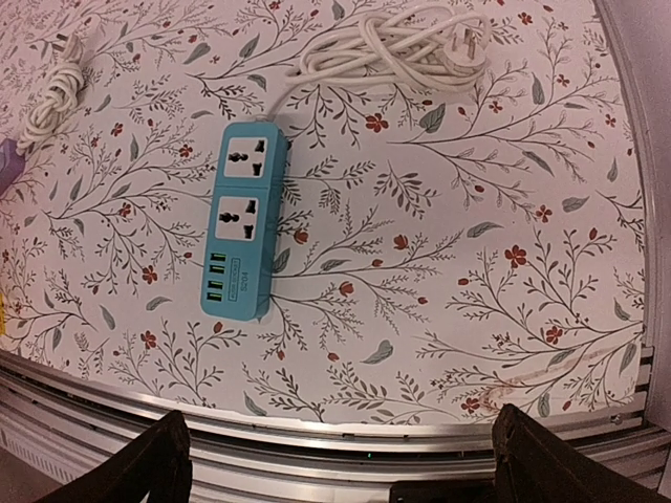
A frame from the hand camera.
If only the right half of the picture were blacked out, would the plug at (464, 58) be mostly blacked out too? yes
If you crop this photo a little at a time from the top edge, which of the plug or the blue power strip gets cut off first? the plug
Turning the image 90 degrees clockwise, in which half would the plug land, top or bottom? bottom
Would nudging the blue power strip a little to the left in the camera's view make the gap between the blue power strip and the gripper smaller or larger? larger
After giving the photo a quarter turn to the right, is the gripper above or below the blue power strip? below
